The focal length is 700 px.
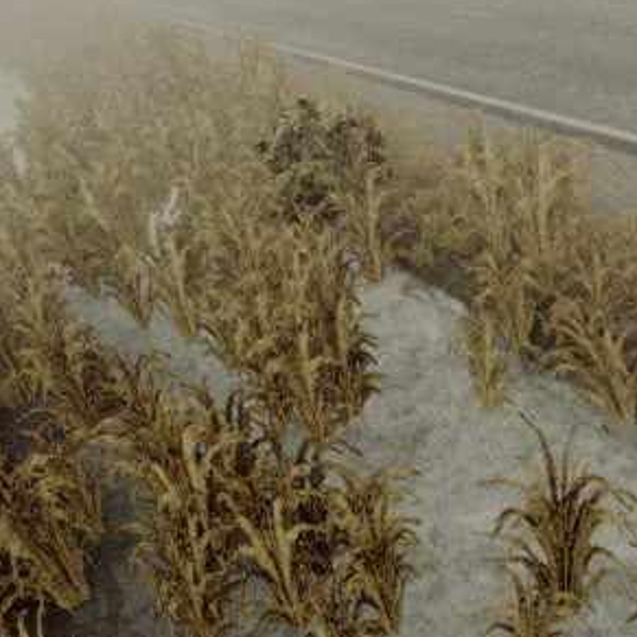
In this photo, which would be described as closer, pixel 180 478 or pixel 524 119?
pixel 180 478

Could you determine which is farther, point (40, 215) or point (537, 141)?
point (537, 141)

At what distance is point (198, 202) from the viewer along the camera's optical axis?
9.15 metres

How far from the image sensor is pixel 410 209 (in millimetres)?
10317

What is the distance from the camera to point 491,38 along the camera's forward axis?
1530cm

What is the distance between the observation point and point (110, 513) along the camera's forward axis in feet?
23.3

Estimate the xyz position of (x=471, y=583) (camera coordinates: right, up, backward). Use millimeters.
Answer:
(1206, -2061, -5717)

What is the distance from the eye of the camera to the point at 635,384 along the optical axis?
6237 millimetres

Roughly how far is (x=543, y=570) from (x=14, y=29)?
113ft

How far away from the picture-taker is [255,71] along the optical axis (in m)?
13.1

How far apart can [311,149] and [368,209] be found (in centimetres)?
166

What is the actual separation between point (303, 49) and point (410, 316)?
500 inches

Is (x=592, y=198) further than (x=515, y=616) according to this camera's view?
Yes

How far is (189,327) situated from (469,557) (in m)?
4.64

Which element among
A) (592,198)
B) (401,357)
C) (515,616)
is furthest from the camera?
(592,198)

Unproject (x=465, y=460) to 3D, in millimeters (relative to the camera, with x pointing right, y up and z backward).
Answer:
(1372, -1303, -6703)

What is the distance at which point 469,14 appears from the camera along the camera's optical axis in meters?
17.4

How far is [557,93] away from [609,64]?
4.30ft

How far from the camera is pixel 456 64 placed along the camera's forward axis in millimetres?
14540

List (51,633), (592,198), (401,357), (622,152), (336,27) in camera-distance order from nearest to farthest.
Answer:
(51,633)
(401,357)
(592,198)
(622,152)
(336,27)

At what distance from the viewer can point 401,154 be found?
11300 millimetres

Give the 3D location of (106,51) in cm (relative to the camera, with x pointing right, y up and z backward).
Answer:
(-739, 935, -2363)

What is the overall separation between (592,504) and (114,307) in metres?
7.76
